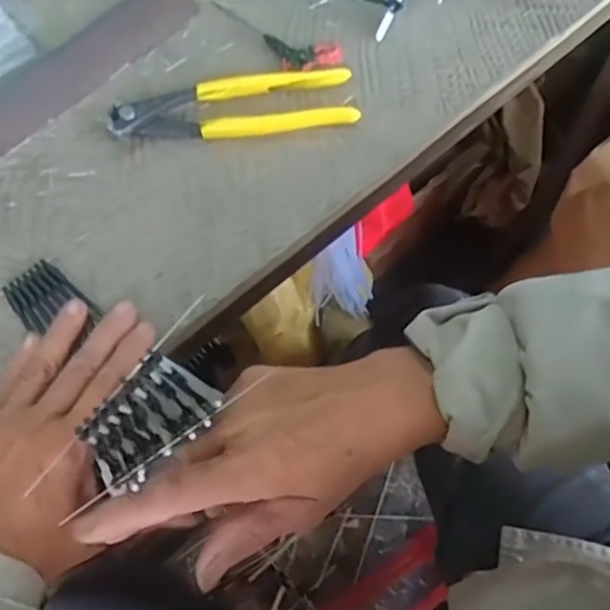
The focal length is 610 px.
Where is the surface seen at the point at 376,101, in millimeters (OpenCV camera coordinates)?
(51, -144, 431)

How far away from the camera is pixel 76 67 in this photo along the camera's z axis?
1.434 ft

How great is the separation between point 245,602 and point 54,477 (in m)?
0.83

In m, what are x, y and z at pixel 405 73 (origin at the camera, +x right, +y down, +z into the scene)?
(0.073, -0.167, 0.441)

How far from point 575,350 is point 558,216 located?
2.068 feet

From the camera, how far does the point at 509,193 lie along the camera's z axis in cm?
115.3

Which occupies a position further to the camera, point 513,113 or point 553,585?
point 513,113

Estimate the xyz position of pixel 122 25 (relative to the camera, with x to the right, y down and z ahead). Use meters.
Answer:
(-0.136, -0.208, 0.455)

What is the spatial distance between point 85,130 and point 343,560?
0.85 metres

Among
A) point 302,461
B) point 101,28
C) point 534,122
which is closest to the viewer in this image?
point 302,461

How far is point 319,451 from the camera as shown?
26.6 cm

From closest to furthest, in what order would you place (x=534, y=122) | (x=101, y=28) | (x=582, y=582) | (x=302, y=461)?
(x=302, y=461) < (x=582, y=582) < (x=101, y=28) < (x=534, y=122)

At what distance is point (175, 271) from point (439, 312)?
0.16 m

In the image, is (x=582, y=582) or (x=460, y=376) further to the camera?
(x=582, y=582)

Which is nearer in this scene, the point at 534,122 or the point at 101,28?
the point at 101,28

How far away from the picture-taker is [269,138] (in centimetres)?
41.6

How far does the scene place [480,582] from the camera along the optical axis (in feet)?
1.35

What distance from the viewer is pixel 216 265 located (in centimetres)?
36.7

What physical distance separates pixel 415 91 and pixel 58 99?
0.820ft

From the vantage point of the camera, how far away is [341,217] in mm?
408

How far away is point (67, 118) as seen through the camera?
0.42 meters

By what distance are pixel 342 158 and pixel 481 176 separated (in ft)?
2.95

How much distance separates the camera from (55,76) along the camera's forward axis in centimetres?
43.1
